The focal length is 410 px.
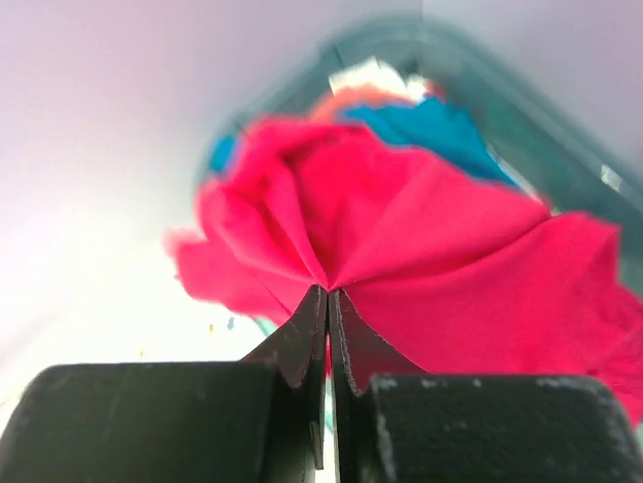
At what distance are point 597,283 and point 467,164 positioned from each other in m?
0.111

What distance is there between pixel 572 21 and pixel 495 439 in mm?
278

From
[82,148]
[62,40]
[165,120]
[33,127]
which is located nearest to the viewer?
[62,40]

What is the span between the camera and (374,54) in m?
0.330

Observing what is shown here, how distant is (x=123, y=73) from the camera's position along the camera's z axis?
24.6 centimetres

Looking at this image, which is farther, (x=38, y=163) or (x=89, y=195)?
(x=89, y=195)

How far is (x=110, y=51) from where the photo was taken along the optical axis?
23.1cm

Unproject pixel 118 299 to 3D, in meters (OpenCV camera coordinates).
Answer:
(-0.207, 0.059, 0.414)

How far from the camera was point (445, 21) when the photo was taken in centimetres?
33.1

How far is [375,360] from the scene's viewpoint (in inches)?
3.21

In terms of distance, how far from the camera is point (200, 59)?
267 mm

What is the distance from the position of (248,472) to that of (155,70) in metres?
0.275

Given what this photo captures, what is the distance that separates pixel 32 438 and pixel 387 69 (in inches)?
13.64

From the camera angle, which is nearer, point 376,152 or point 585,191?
point 376,152

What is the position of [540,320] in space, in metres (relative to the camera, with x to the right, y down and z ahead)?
(0.126, 0.045, 0.227)

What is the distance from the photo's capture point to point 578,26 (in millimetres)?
227

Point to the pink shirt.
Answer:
(447, 252)

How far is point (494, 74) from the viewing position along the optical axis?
0.292 m
